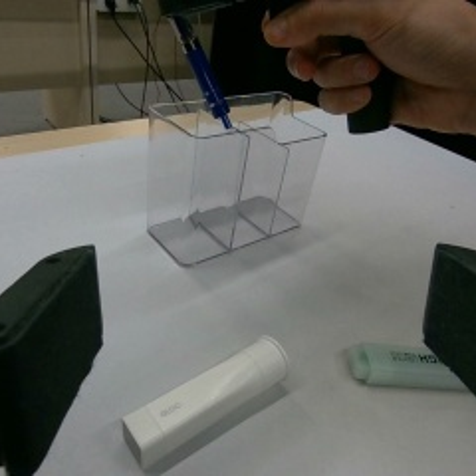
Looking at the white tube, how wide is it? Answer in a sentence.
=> The physical width of the white tube comes out to 2.2cm.
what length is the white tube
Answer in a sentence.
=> The real-world length of the white tube comes to approximately 8.8cm.
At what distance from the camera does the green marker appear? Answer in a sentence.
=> From the viewpoint of this photo, the green marker is 24.8cm away.
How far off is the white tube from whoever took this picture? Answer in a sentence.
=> From where the picture was taken, the white tube is about 20.6cm away.
